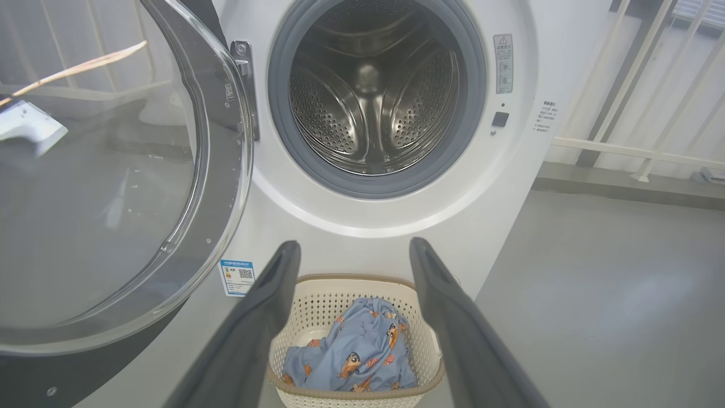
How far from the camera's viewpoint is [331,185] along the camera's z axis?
1.621ft

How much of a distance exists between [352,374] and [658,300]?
3.012 ft

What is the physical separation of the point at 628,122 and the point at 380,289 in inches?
59.41

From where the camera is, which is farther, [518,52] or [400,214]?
[400,214]

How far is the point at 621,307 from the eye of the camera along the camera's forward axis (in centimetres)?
72.2

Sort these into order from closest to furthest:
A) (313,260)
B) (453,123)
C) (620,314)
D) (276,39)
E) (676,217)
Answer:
(276,39) < (453,123) < (313,260) < (620,314) < (676,217)

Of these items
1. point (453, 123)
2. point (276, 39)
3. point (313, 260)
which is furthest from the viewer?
point (313, 260)

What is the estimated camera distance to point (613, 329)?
0.655m

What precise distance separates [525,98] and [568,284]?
63.2 centimetres

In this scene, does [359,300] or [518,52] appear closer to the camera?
[518,52]

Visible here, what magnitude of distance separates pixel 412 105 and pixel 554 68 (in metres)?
0.206

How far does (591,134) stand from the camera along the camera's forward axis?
4.512 ft

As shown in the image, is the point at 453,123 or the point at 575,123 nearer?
the point at 453,123

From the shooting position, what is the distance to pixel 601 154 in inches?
56.75

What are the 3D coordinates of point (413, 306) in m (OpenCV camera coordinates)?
(0.101, 0.212, 0.549)

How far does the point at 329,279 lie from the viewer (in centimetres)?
54.9

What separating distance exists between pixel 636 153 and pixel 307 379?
5.782ft

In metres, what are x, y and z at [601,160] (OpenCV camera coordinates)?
(1.277, -0.202, 1.459)

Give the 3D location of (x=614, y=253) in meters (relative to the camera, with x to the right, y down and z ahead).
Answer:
(0.863, 0.188, 0.931)

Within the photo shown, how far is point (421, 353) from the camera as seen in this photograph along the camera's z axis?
1.647 ft

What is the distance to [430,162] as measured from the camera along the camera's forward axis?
482 mm

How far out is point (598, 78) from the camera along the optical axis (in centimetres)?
121.0

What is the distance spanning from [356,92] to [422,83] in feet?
0.350
